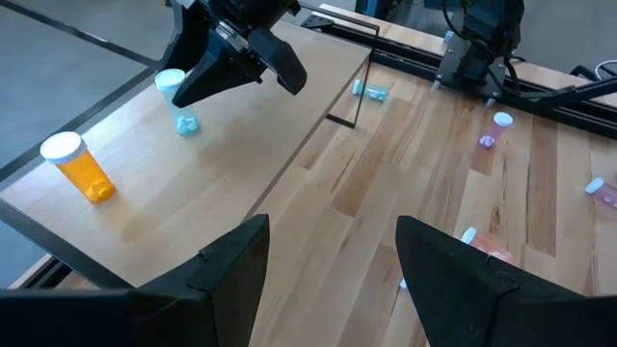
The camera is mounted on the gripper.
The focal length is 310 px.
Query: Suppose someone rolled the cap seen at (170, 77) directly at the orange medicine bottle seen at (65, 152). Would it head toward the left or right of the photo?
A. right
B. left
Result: B
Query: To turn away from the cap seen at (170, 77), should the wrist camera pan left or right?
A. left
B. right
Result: B
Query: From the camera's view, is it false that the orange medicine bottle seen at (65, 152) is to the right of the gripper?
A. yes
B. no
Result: A
